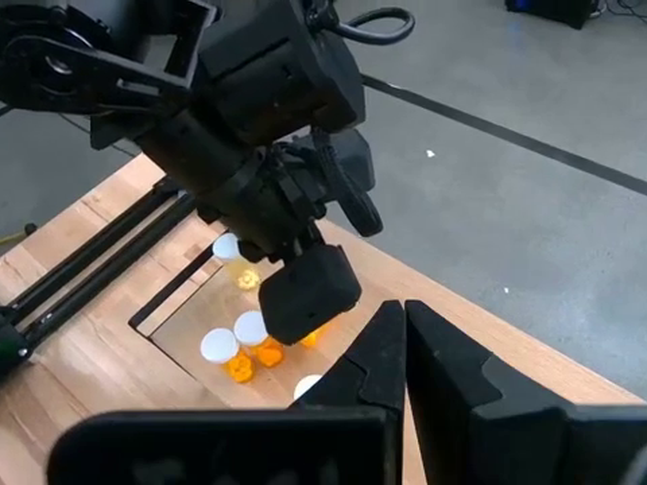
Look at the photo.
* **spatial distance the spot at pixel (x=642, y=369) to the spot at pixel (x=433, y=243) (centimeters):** 77.1
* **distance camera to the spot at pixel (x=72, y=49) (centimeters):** 21.2
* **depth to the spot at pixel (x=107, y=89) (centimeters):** 22.5
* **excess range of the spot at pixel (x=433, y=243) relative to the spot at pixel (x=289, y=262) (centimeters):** 130.2
